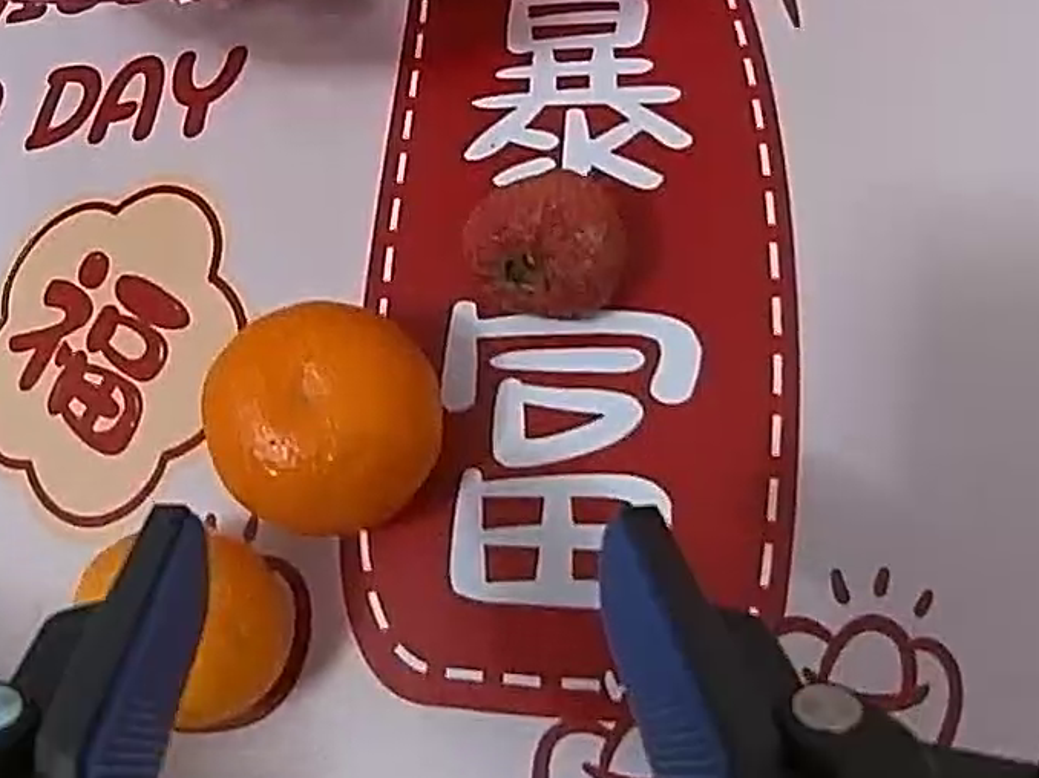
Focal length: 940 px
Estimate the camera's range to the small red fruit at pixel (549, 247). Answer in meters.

0.180 meters from the camera.

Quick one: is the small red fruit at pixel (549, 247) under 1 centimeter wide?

no

